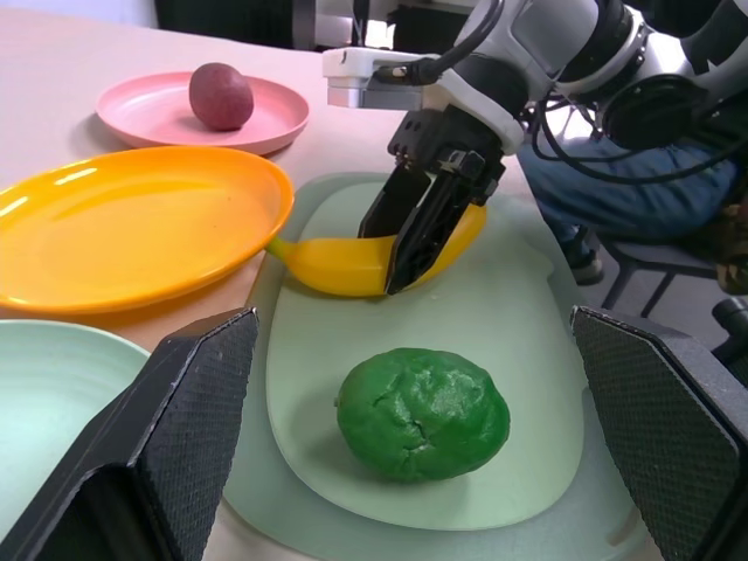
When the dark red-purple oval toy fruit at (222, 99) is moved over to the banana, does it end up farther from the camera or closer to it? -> closer
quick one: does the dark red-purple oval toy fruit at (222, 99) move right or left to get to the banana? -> right
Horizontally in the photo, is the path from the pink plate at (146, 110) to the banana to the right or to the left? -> right
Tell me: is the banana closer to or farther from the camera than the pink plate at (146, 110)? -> closer
